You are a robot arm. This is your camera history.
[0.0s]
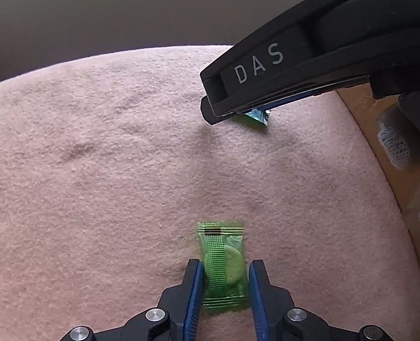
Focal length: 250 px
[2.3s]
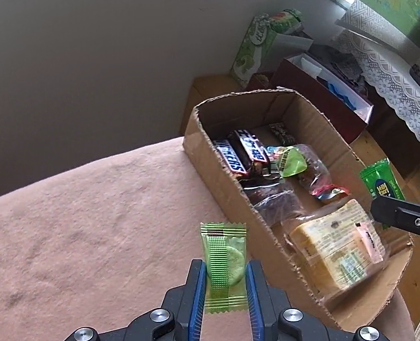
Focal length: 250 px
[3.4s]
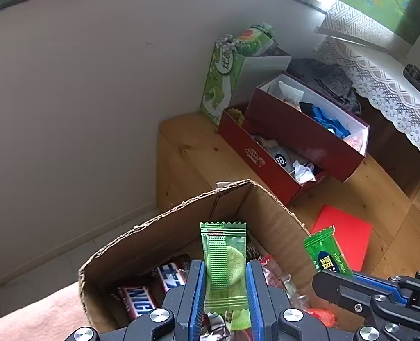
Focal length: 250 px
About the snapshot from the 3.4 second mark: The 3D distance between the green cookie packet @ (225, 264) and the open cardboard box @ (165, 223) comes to 8 cm.
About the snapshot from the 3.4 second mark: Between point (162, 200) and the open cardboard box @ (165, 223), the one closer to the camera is the open cardboard box @ (165, 223).
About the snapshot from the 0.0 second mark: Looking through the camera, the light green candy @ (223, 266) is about 12 cm away.
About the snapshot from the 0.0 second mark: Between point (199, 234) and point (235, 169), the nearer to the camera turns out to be point (199, 234).
